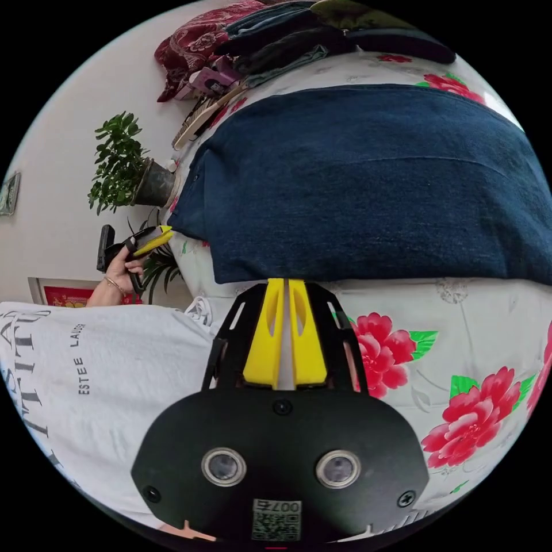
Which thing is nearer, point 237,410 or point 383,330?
point 237,410

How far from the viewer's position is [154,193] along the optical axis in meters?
0.508

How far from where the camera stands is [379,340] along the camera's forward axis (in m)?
0.114

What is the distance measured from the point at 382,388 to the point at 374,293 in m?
0.087

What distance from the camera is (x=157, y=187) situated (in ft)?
1.655

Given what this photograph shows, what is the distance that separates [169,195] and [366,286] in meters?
0.803

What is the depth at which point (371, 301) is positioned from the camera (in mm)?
123

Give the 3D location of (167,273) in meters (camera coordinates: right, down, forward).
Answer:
(-0.741, -0.053, 0.968)

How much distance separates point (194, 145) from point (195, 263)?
2.120 feet

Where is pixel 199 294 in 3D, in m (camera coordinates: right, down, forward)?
(-0.151, 0.027, 0.299)

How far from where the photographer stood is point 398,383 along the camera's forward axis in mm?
97

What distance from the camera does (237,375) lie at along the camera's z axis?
2.36 inches

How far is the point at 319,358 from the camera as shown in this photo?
0.213ft

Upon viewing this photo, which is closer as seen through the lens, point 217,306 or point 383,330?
point 383,330

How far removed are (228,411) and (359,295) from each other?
0.421 feet

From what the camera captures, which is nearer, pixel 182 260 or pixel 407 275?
pixel 407 275

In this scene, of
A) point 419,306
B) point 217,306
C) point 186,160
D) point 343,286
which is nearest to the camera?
point 419,306

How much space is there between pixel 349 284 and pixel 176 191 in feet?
2.513

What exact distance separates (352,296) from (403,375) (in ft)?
0.280

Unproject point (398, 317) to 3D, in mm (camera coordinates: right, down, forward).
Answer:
(101, 29, 107)

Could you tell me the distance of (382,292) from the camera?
11.7cm

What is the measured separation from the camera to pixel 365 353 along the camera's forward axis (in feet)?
0.395

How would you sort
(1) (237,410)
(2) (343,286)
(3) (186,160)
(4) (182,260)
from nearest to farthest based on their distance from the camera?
1. (1) (237,410)
2. (2) (343,286)
3. (4) (182,260)
4. (3) (186,160)
